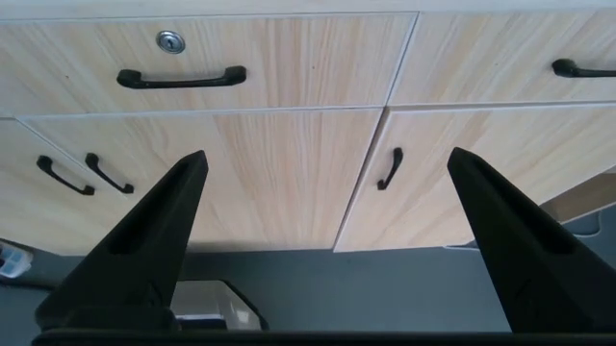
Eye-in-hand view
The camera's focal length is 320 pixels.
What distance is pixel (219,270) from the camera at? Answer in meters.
I'd say 1.032 meters.
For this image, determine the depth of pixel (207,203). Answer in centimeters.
Pixel (207,203) sits about 61.7 centimeters away.
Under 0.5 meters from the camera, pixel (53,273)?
no
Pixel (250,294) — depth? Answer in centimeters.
Its depth is about 101.2 centimeters.
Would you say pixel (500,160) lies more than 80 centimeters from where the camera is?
no
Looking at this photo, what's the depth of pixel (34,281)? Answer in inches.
Depth: 38.7 inches.
